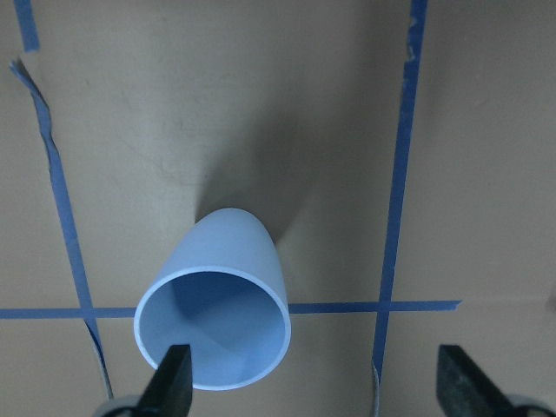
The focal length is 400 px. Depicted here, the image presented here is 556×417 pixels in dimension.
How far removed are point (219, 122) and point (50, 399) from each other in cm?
28.2

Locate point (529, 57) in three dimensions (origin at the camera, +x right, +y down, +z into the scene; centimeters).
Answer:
(14.2, -8.6, 23.0)

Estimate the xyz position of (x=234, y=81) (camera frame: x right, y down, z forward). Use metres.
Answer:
(-0.027, -0.072, 0.229)

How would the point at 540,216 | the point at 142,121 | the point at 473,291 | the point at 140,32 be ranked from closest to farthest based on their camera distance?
the point at 140,32, the point at 142,121, the point at 540,216, the point at 473,291

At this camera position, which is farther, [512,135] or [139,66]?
[512,135]

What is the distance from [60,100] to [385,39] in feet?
0.614

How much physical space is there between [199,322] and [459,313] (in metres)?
0.202

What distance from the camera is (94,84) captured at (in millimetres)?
227

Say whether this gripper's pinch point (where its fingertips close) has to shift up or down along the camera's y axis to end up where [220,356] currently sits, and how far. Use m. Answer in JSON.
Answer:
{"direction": "down", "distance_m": 0.023}

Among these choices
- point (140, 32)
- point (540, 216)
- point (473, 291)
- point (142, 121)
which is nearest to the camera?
point (140, 32)

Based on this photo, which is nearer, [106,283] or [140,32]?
[140,32]

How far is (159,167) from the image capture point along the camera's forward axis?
0.250m

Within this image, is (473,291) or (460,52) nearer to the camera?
(460,52)

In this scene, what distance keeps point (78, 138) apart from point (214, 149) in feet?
0.264

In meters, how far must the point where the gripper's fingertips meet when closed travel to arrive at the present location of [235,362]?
0.072

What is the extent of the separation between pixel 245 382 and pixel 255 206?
0.355ft

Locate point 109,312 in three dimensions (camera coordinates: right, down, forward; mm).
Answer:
(-129, 78, 299)

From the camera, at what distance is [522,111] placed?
24.3 centimetres

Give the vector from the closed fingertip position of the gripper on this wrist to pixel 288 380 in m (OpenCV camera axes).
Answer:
(-0.006, 0.086, 0.176)

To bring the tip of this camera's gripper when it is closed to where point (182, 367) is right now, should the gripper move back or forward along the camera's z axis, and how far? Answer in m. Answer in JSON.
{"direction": "back", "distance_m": 0.036}

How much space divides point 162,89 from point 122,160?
0.169 feet

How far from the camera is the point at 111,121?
23.7 centimetres

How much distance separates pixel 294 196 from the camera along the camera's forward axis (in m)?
0.262

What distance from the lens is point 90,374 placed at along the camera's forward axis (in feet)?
1.072

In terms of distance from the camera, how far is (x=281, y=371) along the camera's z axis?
332 mm

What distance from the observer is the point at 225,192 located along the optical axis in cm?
25.9

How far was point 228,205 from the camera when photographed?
26.3 centimetres
